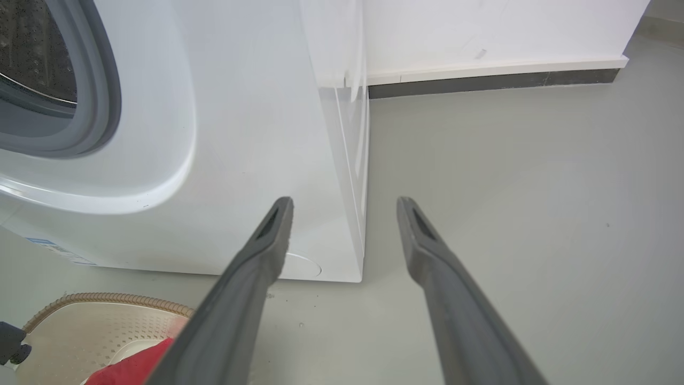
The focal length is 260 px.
The camera is separated from the point at 225,70 by 161 mm.
The depth of the point at 220,77 is 164 mm.
As the crow flies, the point at 220,77 to the point at 149,34 is 57 mm.
The distance between the lens and the point at 520,245 is 451 mm.
From the point at 520,245 to the point at 274,226 it is 500 mm.
